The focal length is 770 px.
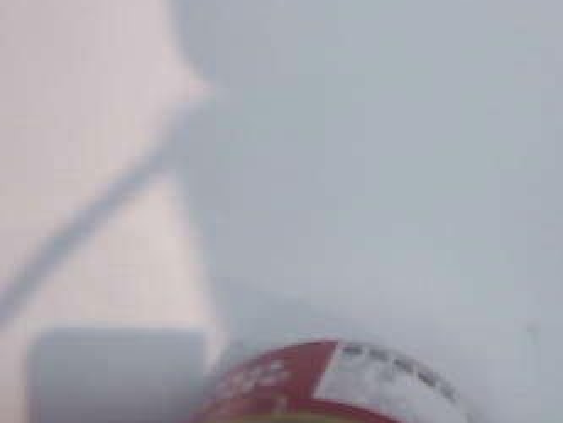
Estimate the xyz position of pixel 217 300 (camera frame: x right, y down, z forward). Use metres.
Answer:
(-0.010, 0.014, 0.124)

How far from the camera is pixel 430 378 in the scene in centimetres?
11.3

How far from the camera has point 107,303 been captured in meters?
0.13

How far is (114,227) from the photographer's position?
125 millimetres

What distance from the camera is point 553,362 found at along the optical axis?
0.375 ft

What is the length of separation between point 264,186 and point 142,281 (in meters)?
0.03

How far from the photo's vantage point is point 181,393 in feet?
0.41

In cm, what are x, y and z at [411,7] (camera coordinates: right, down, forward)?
(1.9, -3.0, 11.2)

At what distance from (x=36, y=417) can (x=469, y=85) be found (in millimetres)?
88

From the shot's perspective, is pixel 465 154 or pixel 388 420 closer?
pixel 388 420

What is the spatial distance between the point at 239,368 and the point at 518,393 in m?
0.04

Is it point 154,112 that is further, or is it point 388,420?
point 154,112

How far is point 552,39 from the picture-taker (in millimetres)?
109

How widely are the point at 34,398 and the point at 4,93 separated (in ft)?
0.16

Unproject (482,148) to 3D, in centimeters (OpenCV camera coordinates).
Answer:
(3.0, -1.0, 11.3)

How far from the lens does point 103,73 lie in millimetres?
123

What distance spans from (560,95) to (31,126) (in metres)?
0.08

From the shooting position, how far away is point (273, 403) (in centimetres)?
9.4

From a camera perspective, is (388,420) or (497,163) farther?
(497,163)

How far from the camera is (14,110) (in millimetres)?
126
